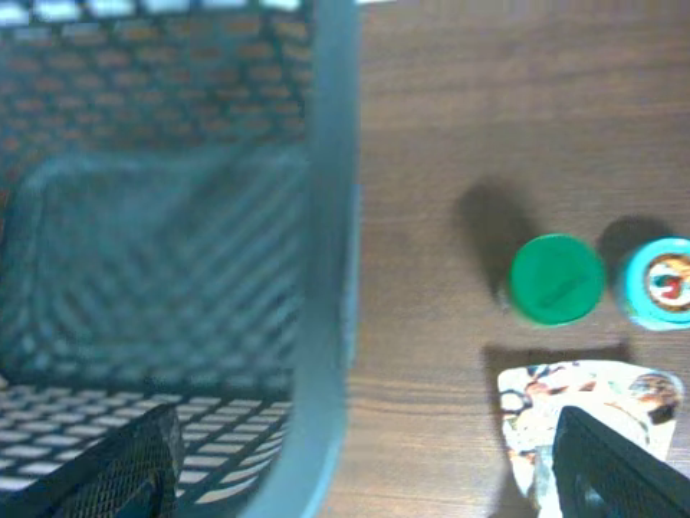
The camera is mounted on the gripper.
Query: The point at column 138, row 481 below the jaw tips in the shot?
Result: yes
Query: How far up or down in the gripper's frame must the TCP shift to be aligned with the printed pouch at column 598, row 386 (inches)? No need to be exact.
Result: 7 inches down
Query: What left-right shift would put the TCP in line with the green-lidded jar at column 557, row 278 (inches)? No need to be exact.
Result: 5 inches to the right
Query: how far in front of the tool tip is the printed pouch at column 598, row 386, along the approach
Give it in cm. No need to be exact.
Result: about 24 centimeters
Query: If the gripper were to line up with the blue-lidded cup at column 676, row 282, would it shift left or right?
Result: right
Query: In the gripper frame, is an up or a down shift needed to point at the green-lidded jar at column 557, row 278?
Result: down
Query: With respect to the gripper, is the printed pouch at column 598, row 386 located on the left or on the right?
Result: right
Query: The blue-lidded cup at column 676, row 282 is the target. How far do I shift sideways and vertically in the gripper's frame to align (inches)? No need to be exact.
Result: 10 inches to the right / 4 inches down
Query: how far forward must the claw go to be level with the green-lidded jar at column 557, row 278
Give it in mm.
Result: about 229 millimeters
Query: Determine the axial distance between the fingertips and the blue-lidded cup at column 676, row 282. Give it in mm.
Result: about 259 millimeters
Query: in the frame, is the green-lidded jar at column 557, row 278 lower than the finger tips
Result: no
